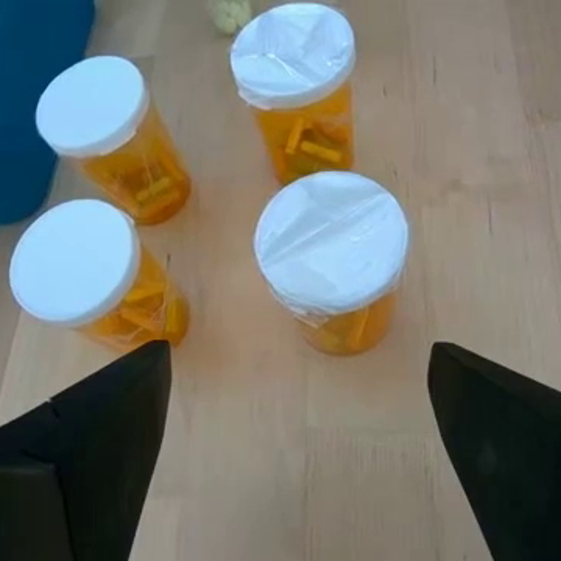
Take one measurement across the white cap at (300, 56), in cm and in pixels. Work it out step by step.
Actual span ~ 4.5 cm
Edge pixels: (231, 56), (354, 56)
Span in the image = 354 - 231 = 123 px
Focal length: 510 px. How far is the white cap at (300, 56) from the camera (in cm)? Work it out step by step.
Depth = focal length * actual span / span in the image = 510 * 4.5 / 123 = 18.7 cm
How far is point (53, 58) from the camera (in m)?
0.274
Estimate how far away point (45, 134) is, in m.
0.194
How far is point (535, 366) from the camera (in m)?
0.185
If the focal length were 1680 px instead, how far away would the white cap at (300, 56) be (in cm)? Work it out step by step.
Depth = focal length * actual span / span in the image = 1680 * 4.5 / 123 = 61.5 cm
